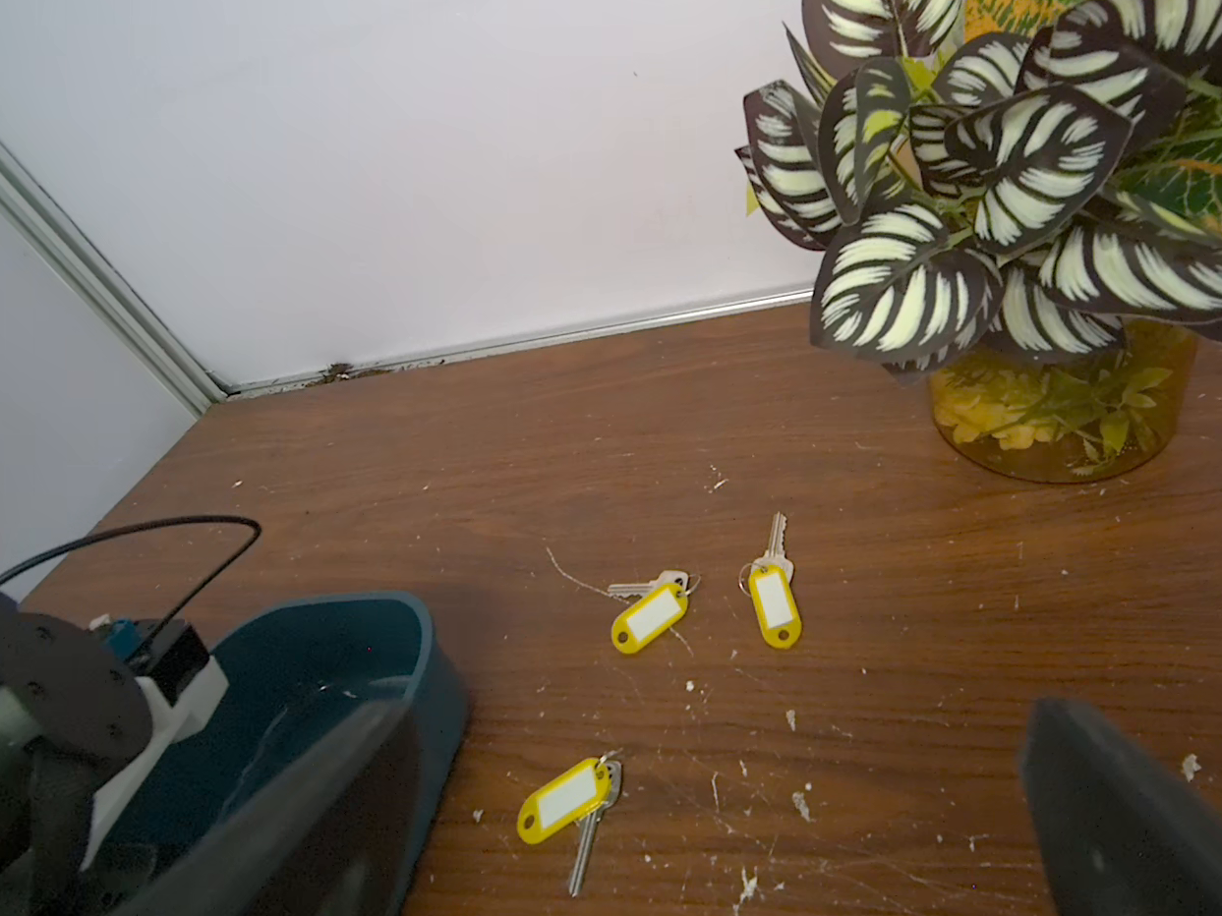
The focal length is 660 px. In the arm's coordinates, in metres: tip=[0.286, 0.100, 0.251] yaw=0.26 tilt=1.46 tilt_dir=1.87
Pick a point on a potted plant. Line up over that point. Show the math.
Potted plant: at (1048, 183)
Going straight down, the gripper lands: below the image
Error right in the image: about 0.102 m
Error up in the image: about 0.144 m
Image right, in the arm's axes = (cos(yaw), sin(yaw)) = (cos(0.26), sin(0.26)) = (0.966, 0.257)
Image up, in the arm's axes = (-sin(yaw), cos(yaw)) = (-0.257, 0.966)
Move = error right * image right + error up * image up = 0.102 * (0.966, 0.257) + 0.144 * (-0.257, 0.966) = (0.062, 0.165) m
Target = tip + move = (0.286, 0.100) + (0.062, 0.165) = (0.348, 0.265) m
Length of the move = sqrt(0.062^2 + 0.165^2) = 0.176 m
Lined up already (within 0.02 m)? 0.176 >= 0.02, so no
